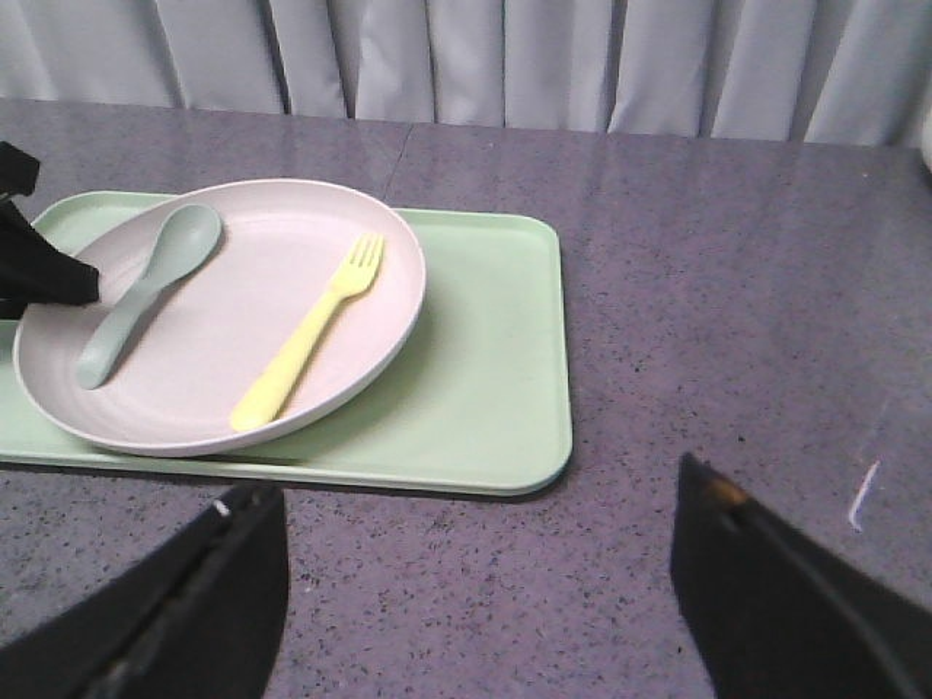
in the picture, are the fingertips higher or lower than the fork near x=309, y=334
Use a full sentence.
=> The fingertips are lower in the picture.
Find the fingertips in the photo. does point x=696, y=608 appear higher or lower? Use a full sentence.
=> In the photo, point x=696, y=608 appears lower than the fingertips.
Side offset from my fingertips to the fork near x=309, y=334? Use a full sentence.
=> To line the gripper up with the fork near x=309, y=334, it needs to move 9.6 cm left.
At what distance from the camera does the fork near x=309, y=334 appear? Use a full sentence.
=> From the viewpoint of this photo, the fork near x=309, y=334 is 42.8 cm away.
